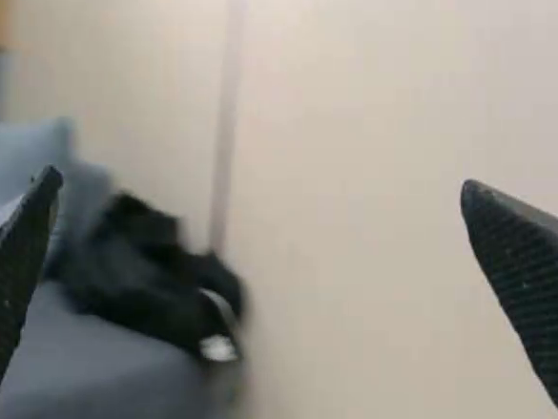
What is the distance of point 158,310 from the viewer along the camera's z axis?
3.343 feet

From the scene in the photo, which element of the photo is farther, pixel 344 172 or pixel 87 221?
pixel 87 221

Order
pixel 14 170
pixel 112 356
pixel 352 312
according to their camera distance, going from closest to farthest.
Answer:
1. pixel 112 356
2. pixel 352 312
3. pixel 14 170

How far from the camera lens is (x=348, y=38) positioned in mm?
1076

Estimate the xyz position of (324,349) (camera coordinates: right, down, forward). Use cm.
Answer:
(10.2, 23.9, 108.7)

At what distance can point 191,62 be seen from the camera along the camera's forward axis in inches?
51.55

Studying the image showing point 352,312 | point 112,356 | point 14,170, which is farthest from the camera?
point 14,170

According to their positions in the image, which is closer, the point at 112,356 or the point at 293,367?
the point at 112,356

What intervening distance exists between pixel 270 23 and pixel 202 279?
19.93 inches

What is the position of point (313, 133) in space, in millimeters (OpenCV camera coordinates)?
(78, -133, 1114)

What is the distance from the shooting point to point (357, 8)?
42.03 inches

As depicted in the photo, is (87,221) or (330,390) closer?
(330,390)

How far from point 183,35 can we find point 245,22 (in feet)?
0.71

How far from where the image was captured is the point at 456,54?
0.96 meters

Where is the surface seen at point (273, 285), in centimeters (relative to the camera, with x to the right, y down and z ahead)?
(-1.6, 14.0, 115.9)

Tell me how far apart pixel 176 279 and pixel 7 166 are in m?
0.62

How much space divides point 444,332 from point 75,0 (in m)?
1.44

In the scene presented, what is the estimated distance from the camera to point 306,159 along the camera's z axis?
3.679ft

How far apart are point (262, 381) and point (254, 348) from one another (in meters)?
0.06

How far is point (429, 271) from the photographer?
98.1cm

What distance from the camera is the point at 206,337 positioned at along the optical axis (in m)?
1.03

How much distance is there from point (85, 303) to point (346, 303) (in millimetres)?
602

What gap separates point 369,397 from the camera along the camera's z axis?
1.03 meters
